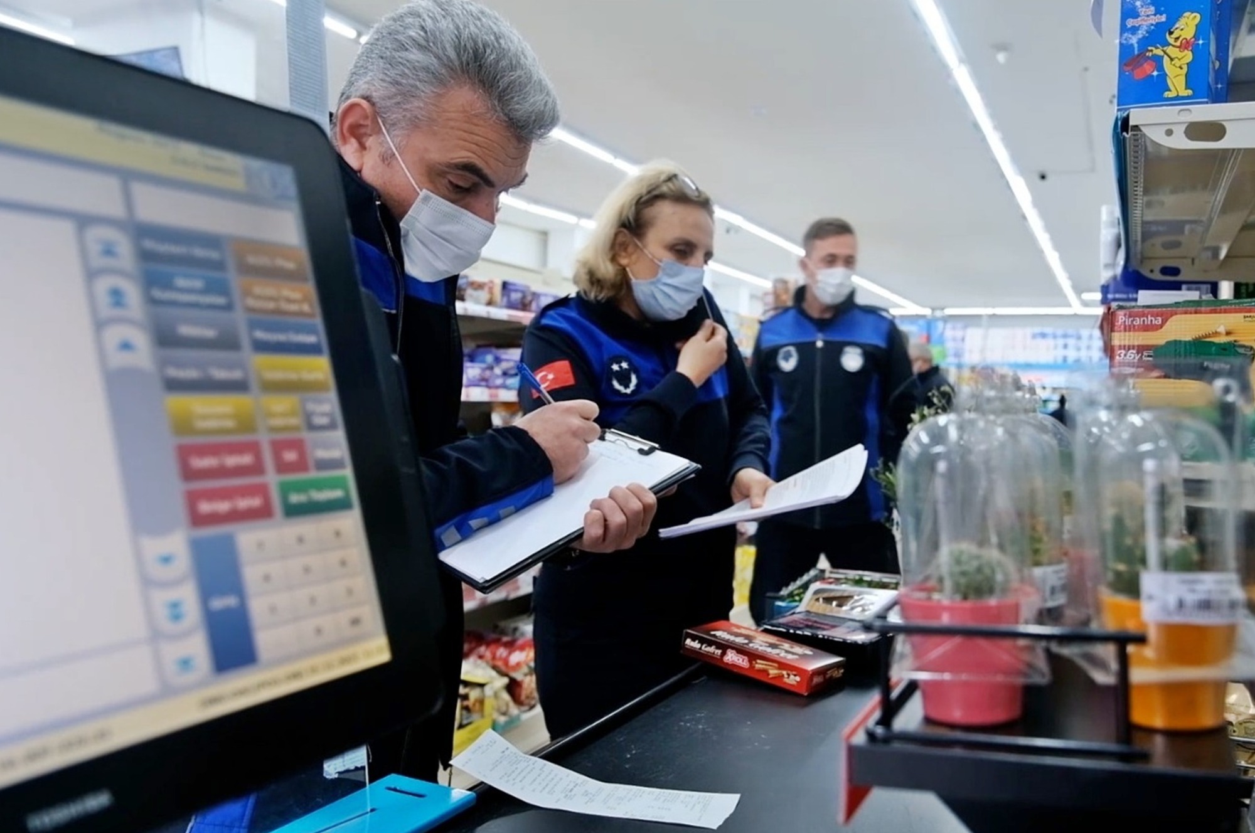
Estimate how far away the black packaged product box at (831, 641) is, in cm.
118.8
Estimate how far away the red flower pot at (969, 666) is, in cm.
48.6
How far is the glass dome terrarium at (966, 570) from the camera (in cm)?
51.7
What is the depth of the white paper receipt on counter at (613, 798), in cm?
79.2
